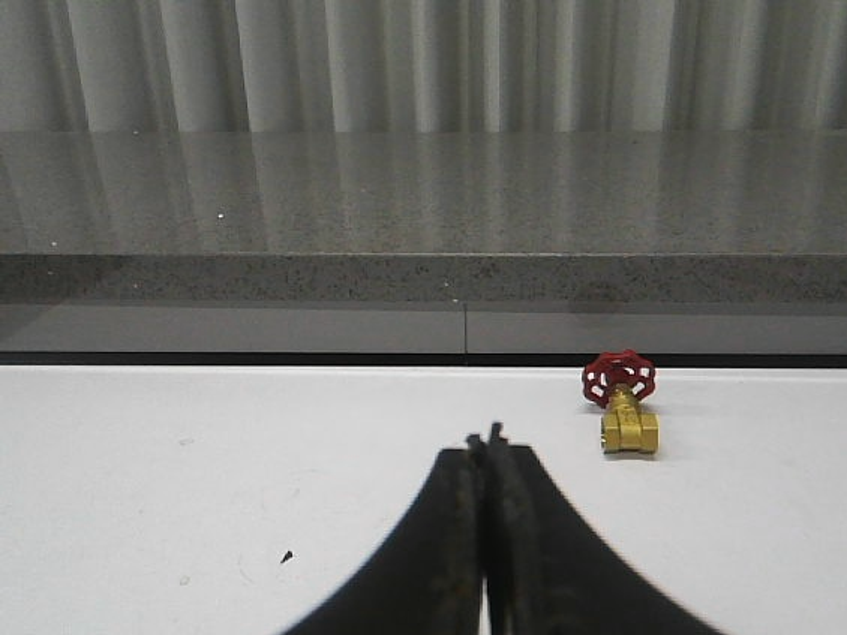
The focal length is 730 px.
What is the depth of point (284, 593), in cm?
37.3
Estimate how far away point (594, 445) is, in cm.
49.2
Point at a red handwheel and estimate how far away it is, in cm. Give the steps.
Pixel: (615, 367)
Endpoints: (582, 381), (654, 375)
Size in pixels = sqrt((654 - 582)**2 + (381 - 375)**2) = 72 px
True size ~ 5.0 cm
Depth = focal length * true size / size in pixels = 730 * 5.0 / 72 = 50.7 cm
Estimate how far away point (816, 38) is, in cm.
104.1
